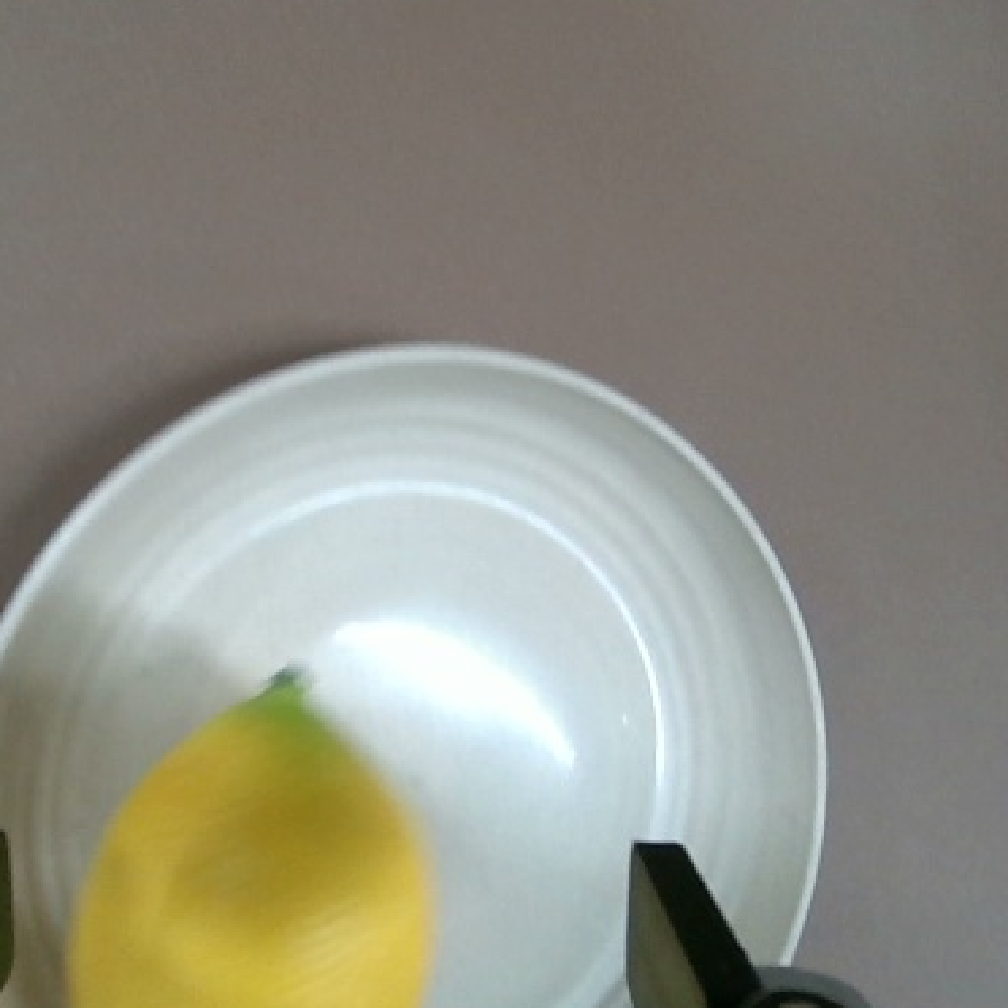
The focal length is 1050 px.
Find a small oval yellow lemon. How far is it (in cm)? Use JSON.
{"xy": [250, 914], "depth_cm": 19.5}
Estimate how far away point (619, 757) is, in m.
0.257
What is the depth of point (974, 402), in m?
0.302
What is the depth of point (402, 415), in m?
0.235
